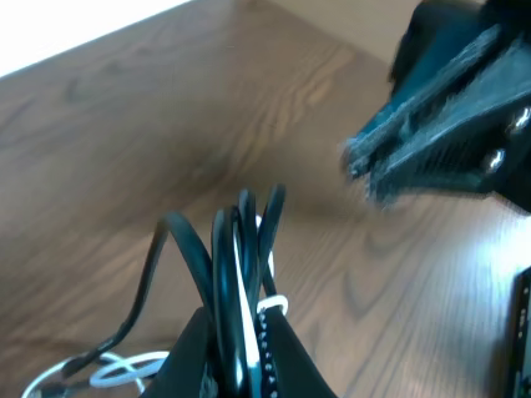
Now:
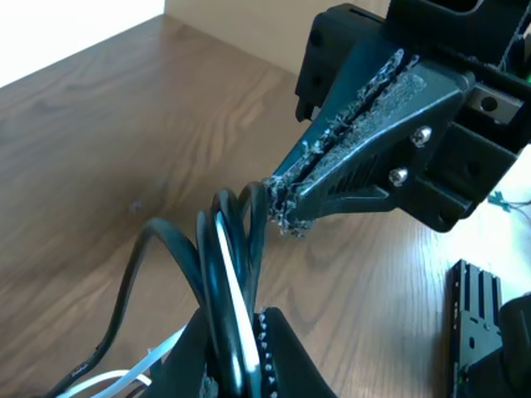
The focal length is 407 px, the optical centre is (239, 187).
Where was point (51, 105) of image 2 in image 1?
[123, 66]
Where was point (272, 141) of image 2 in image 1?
[338, 121]
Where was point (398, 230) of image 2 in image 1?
[465, 226]
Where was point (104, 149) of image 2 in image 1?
[171, 113]
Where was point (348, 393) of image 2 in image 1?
[397, 385]
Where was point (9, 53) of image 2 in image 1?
[88, 12]
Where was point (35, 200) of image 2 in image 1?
[104, 157]
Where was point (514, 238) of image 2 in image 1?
out of view
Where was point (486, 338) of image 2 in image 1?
out of view
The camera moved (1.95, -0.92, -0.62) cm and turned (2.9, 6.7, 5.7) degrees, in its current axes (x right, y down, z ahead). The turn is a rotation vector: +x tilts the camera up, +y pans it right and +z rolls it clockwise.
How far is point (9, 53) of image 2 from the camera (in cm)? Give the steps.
Same point in image 1: (88, 12)
Lens distortion: small
Without the rotation = (88, 12) rotated by (-2.9, -6.7, -5.7) degrees = (18, 46)
Parallax in x = 18 - 9 = 9 px, too small to triangulate
Depth ≈ 61.8 cm
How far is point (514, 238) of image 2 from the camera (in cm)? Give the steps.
Same point in image 1: out of view, so can't triangulate
Depth ≈ 213.5 cm
